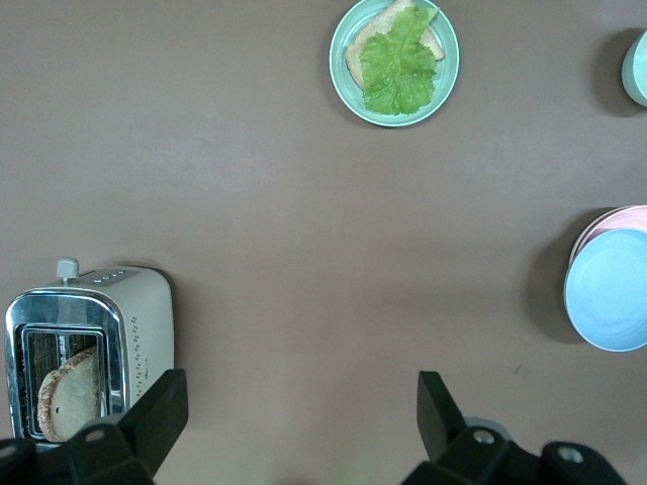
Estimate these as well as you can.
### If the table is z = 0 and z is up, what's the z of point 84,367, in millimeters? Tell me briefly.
Measured up from the table, point 84,367 is at 173 mm.

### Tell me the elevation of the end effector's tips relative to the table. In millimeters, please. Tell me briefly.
The tool tip's height over the table is 494 mm.

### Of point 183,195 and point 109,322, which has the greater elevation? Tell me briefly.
Of point 183,195 and point 109,322, point 109,322 is higher.

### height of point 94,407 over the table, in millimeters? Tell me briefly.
Measured up from the table, point 94,407 is at 158 mm.

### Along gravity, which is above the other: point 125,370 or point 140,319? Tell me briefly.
The one that's higher is point 125,370.

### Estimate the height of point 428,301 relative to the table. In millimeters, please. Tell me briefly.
Measured up from the table, point 428,301 is at 0 mm.

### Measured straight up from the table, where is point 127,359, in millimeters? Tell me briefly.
Measured up from the table, point 127,359 is at 163 mm.

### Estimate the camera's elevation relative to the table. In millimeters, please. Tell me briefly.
The lens's height over the table is 649 mm.

